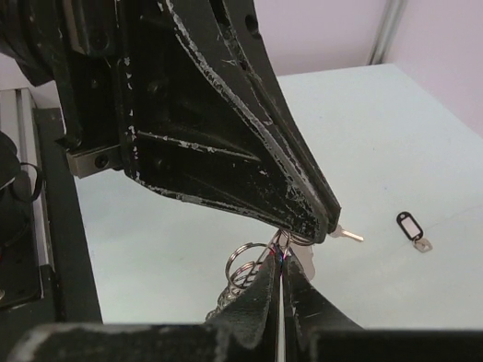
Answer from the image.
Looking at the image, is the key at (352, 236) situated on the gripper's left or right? right
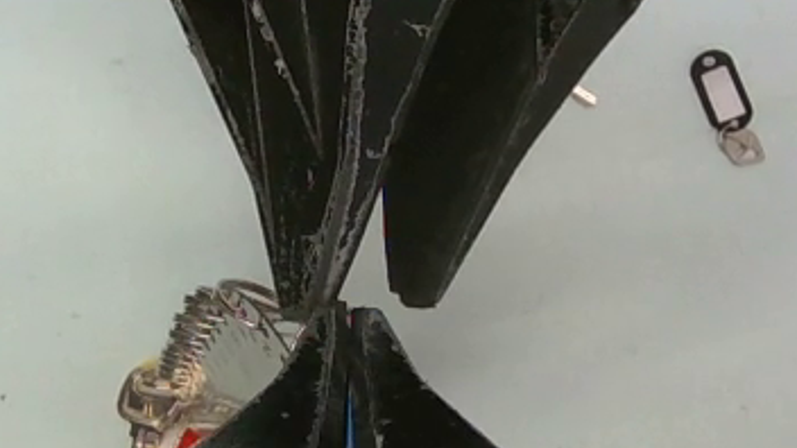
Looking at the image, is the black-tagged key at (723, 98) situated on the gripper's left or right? right
